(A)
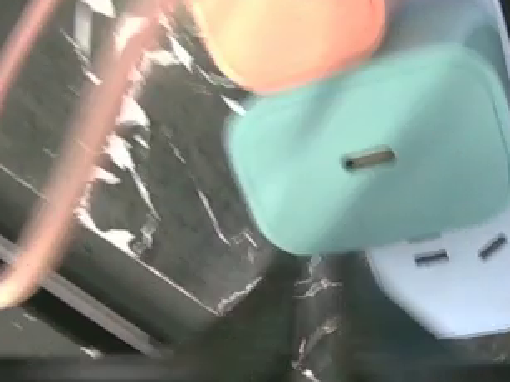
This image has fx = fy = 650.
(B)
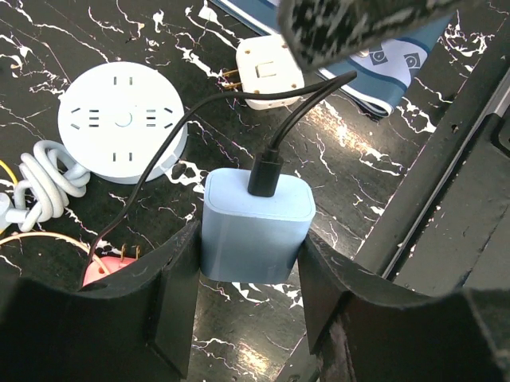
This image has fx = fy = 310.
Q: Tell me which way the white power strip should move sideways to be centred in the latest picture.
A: right
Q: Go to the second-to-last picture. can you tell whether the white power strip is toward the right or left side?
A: right
